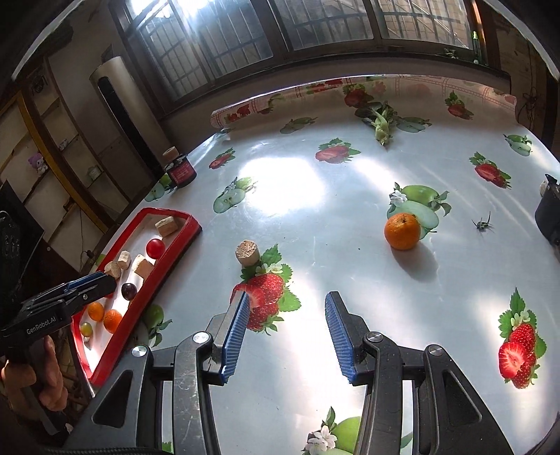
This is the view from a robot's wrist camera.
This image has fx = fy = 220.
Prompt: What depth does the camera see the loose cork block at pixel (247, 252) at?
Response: Approximately 8.9 inches.

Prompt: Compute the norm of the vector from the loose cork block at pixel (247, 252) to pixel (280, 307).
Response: Approximately 2.7 inches.

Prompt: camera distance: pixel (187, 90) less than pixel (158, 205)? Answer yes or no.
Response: No.

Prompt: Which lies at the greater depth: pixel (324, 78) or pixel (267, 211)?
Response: Pixel (324, 78).

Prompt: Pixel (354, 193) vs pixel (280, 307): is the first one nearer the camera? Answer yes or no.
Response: No.

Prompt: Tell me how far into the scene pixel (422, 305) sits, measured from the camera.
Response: Approximately 5.9 inches.

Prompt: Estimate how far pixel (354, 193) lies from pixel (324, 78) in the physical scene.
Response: Approximately 45.8 inches.

